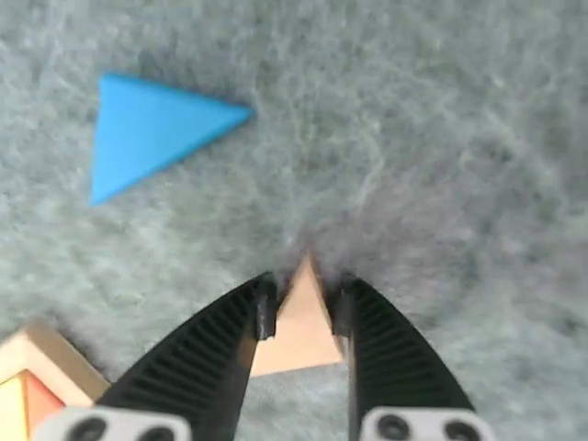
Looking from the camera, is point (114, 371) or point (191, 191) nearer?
point (191, 191)

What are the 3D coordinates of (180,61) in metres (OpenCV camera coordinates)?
(-0.026, -0.037, 0.101)

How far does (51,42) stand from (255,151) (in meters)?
0.056

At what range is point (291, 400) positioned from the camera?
0.450 feet

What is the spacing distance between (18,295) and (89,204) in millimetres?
44

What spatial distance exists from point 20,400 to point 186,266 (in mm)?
74

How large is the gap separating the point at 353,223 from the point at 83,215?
77mm

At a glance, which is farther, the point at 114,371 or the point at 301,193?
the point at 114,371

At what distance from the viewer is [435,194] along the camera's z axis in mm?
106

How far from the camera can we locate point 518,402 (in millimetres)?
126

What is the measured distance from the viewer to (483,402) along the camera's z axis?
12.8cm

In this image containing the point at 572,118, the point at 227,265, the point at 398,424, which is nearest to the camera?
the point at 398,424

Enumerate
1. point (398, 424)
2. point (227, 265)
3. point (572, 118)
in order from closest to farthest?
1. point (398, 424)
2. point (572, 118)
3. point (227, 265)

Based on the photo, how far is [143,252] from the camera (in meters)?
0.123

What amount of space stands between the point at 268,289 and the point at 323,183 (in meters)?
0.034

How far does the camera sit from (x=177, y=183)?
0.113 metres

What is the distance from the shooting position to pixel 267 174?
4.30 inches

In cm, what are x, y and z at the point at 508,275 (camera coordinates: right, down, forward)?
(5.8, 1.6, 11.1)

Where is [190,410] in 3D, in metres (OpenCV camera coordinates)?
(-0.019, 0.037, 0.079)

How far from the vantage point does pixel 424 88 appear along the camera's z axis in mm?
97

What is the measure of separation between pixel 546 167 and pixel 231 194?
78mm

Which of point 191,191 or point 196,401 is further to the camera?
point 191,191

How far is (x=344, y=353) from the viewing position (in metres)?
0.123
